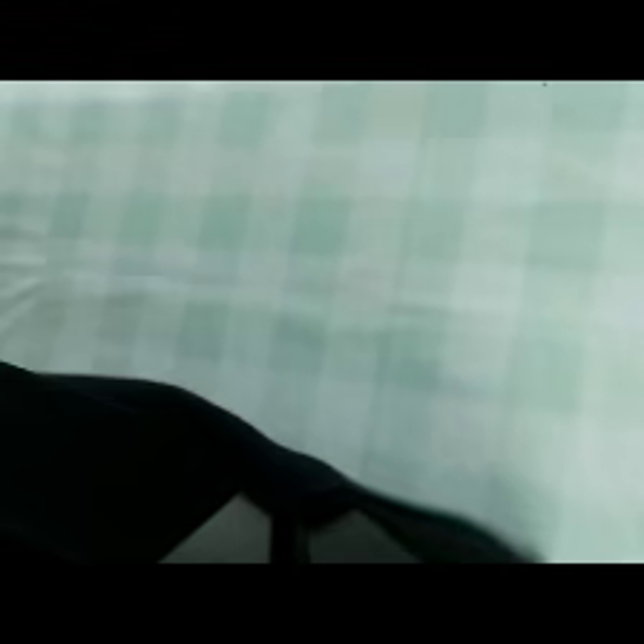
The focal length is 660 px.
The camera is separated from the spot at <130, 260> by fifty-one centimetres.
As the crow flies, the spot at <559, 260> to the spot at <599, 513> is fourteen centimetres.
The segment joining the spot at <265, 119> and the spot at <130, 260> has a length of fifteen centimetres.
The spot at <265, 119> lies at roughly forty-seven centimetres from the camera.
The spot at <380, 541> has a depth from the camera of fourteen centimetres.
